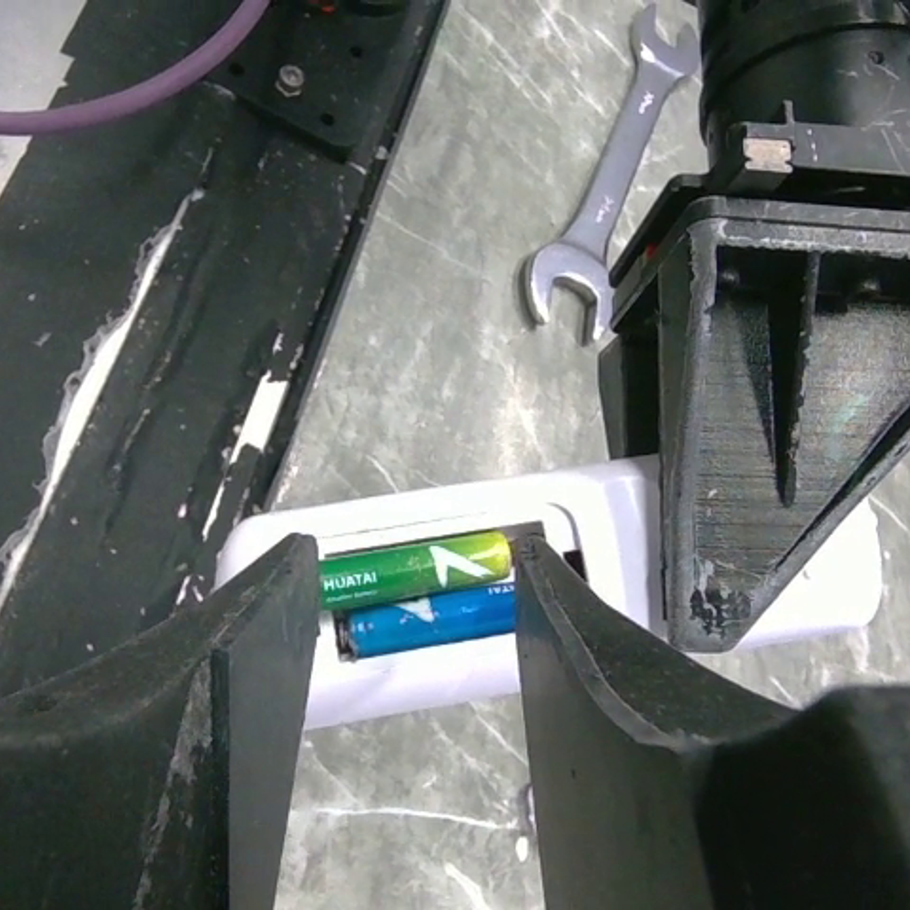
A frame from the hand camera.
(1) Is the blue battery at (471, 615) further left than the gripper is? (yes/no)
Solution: No
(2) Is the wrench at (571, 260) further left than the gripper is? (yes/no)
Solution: No
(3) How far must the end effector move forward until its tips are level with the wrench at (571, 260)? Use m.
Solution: 0.234m
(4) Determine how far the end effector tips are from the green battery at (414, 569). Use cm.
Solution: 1.2cm
